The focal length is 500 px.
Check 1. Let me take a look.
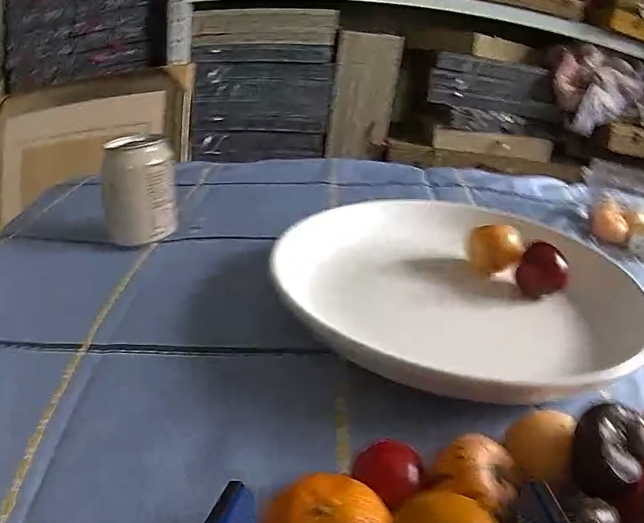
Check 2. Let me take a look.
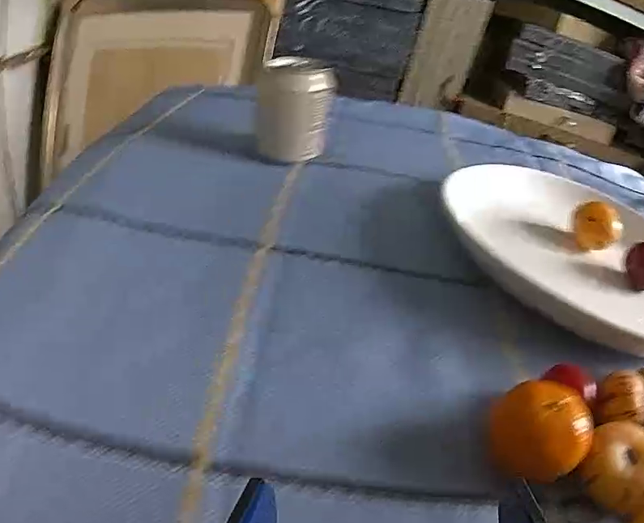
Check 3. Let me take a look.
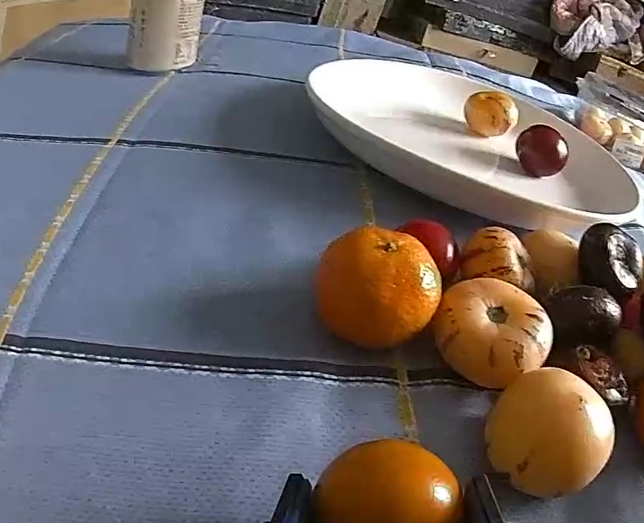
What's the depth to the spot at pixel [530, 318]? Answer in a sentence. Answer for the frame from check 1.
Relative to the camera, the spot at pixel [530, 318] sits at a depth of 32.0 cm.
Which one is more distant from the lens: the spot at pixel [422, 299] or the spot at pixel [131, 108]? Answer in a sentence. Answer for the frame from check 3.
Of the spot at pixel [422, 299] and the spot at pixel [131, 108], the more distant from the viewpoint is the spot at pixel [131, 108].
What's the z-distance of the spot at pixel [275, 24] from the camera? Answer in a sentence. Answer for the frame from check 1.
Seen from the camera, the spot at pixel [275, 24] lies at a depth of 126.2 cm.
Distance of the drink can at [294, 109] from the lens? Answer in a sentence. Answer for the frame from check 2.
Relative to the camera, the drink can at [294, 109] sits at a depth of 42.2 cm.
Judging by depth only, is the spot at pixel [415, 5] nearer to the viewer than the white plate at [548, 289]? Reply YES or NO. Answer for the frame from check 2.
NO
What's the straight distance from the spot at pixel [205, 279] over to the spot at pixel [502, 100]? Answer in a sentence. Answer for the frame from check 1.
From the spot at pixel [205, 279] to the spot at pixel [502, 100] it is 120.3 cm.
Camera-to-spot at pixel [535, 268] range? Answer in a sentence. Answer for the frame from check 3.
The camera is separated from the spot at pixel [535, 268] by 22.9 cm.
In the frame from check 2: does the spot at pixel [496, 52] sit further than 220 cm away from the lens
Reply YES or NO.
NO
